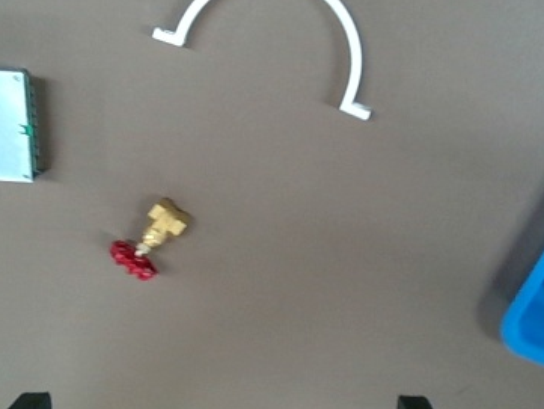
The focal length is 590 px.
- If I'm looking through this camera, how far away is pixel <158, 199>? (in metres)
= 0.567
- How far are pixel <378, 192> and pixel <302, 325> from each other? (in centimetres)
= 16.1
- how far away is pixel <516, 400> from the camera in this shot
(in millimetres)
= 627
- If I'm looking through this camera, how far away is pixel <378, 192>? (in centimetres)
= 55.7
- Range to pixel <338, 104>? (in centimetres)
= 53.2
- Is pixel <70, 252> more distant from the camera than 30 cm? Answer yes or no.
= yes
